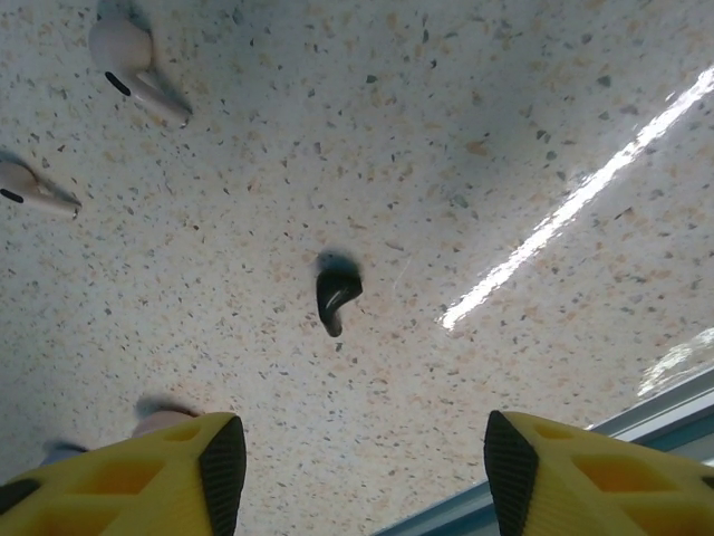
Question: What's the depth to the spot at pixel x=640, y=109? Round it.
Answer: 0.11 metres.

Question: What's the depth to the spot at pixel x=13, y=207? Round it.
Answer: 0.18 metres.

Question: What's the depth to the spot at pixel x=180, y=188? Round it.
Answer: 0.15 metres.

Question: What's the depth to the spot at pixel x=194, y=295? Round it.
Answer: 0.18 metres.

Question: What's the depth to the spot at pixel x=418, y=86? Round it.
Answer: 0.12 metres.

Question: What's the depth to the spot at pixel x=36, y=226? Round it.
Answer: 0.18 metres.

